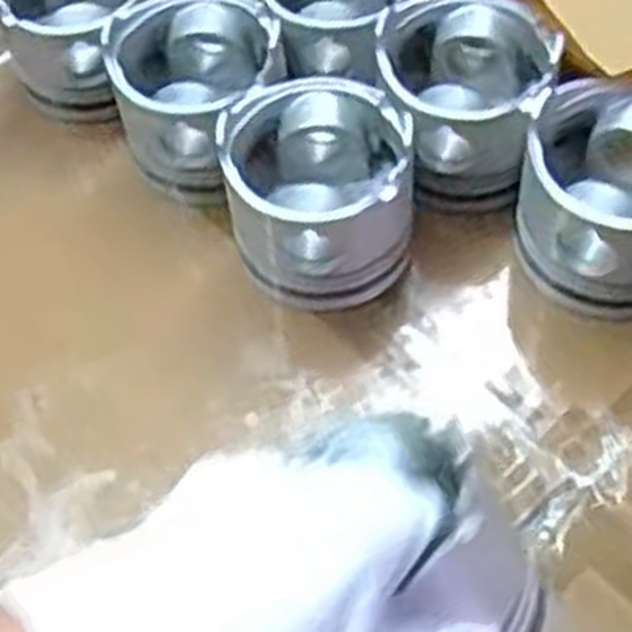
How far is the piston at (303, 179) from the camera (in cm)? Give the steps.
Edges: (317, 77), (317, 311)
Real size: about 11.8 cm
Size in the image = 311 - 77 = 234 px
Focal length: about 1180 px
Distance = focal length * real size / size in the image = 1180 * 11.8 / 234 = 59.5 cm
